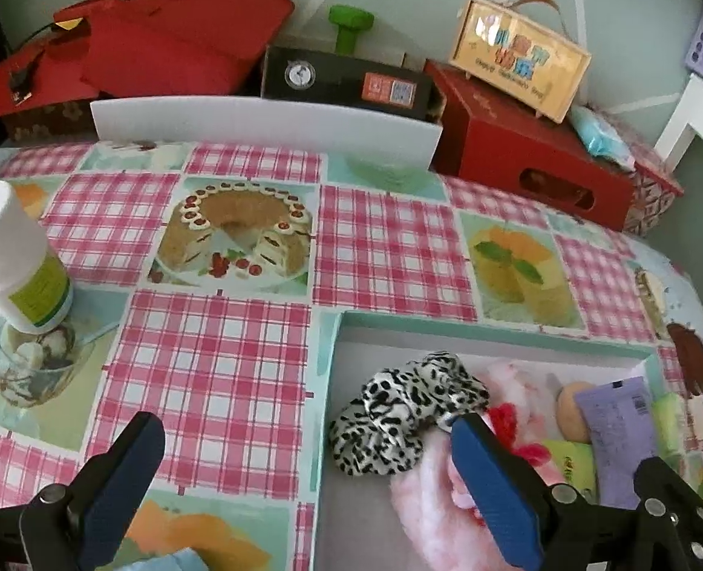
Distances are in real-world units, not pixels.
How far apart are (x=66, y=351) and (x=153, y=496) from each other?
0.373 feet

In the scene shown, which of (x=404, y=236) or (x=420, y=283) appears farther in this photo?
(x=404, y=236)

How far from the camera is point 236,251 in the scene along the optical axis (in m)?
0.258

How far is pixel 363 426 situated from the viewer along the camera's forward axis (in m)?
0.171

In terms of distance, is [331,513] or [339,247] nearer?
[331,513]

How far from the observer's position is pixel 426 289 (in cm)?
27.1

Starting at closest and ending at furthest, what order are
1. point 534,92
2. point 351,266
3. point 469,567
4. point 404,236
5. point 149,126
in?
point 469,567 < point 351,266 < point 404,236 < point 149,126 < point 534,92

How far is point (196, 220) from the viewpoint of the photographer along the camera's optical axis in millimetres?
269

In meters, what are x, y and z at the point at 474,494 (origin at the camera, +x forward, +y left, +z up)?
(0.090, -0.037, -0.058)

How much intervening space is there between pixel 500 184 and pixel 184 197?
1.238ft

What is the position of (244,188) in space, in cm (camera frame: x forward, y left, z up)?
(29.6, 8.8, 8.3)

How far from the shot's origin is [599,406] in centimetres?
20.1

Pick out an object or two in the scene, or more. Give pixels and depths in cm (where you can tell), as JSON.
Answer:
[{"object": "white bottle", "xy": [11, 262], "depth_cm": 13.6}, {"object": "white board", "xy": [265, 125], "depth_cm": 36.2}, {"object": "shallow tray", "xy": [330, 358]}, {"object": "black-and-white scrunchie", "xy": [398, 412], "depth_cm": 15.9}, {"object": "pink fluffy cloth", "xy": [434, 527], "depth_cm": 14.2}]

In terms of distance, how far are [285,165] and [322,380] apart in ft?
0.667

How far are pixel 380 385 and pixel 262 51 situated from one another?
361 mm

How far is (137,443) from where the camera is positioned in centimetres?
7.9

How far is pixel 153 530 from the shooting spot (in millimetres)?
138

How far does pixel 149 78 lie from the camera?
1.044 ft
